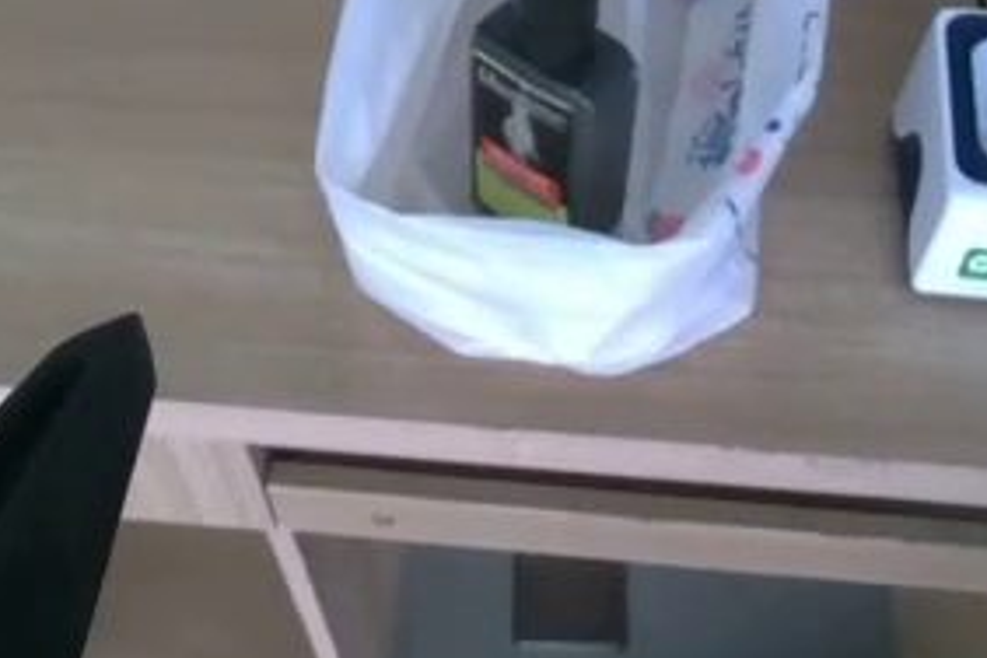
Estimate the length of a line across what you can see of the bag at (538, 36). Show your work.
Actual size ≈ 17.3 cm
Endpoints: (341, 7), (819, 78)
Size in pixels = √((819 - 341)² + (78 - 7)²) = 483 px
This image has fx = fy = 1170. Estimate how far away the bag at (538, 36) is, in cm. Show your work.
Depth = focal length × actual size / size in pixels = 1170 × 17.3 / 483 = 41.9 cm
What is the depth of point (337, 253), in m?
0.491
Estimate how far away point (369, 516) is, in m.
0.558
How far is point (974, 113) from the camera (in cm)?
45.2
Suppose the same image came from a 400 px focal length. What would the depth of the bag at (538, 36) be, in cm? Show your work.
Depth = focal length × actual size / size in pixels = 400 × 17.3 / 483 = 14.3 cm
